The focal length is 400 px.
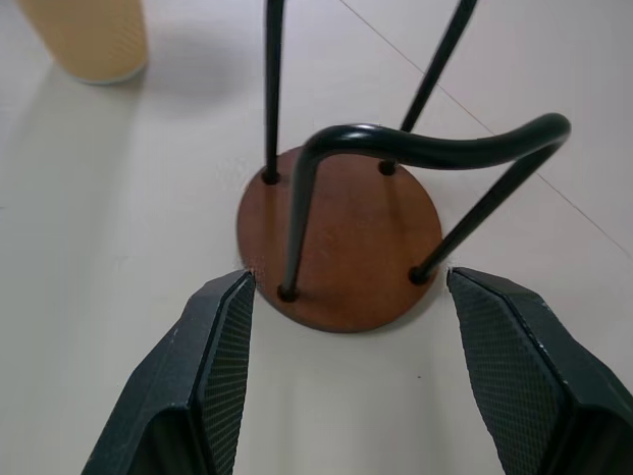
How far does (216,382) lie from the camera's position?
0.066 m

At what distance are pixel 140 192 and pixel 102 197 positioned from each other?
0.061 ft

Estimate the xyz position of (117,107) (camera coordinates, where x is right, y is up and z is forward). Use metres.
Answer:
(-0.116, 0.076, 0.232)

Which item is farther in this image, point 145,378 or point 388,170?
point 388,170

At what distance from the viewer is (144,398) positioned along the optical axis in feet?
0.196

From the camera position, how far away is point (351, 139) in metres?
0.086

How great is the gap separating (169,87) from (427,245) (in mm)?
180

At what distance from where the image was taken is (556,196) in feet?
0.799

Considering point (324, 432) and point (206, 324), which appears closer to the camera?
point (206, 324)

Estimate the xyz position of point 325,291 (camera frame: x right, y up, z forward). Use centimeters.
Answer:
(0.4, -2.5, 19.2)

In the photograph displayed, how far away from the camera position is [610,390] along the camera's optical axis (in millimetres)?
60

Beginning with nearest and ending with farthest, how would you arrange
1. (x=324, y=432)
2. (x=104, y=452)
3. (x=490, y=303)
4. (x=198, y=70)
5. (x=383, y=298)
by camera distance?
(x=104, y=452), (x=490, y=303), (x=324, y=432), (x=383, y=298), (x=198, y=70)

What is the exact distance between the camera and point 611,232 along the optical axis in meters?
0.239

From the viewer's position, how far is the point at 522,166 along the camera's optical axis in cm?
11.2

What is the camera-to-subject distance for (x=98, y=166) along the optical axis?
21.1cm

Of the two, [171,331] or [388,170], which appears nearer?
[171,331]

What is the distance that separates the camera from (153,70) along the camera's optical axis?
0.816 ft

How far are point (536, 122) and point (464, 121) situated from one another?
18.0 centimetres

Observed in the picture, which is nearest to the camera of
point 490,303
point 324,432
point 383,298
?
point 490,303

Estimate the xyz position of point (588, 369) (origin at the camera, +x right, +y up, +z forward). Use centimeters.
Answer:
(4.3, -2.1, 6.3)

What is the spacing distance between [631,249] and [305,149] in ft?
0.773

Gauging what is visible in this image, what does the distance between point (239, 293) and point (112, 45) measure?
20.2cm

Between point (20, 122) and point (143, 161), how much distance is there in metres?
0.072
